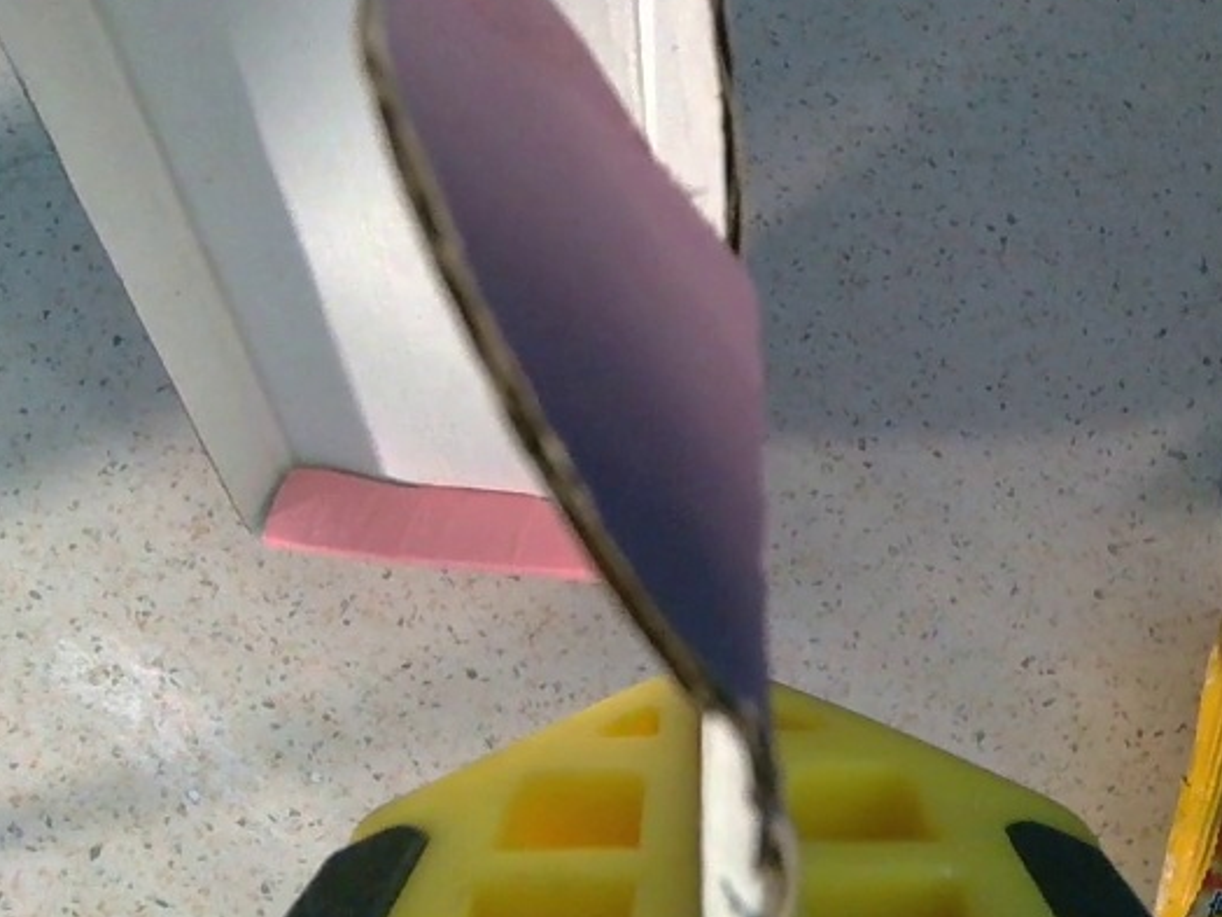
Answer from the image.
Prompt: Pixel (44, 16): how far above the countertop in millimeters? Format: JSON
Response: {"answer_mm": 157}

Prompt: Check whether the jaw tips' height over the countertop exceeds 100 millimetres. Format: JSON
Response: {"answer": true}

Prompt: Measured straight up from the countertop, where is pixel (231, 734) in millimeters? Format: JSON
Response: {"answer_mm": 0}

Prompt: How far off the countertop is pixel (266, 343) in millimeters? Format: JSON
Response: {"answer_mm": 73}

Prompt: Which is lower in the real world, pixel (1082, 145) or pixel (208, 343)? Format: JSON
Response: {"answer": "pixel (1082, 145)"}

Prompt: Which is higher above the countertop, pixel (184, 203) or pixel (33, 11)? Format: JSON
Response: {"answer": "pixel (33, 11)"}

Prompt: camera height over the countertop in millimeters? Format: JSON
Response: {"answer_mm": 335}

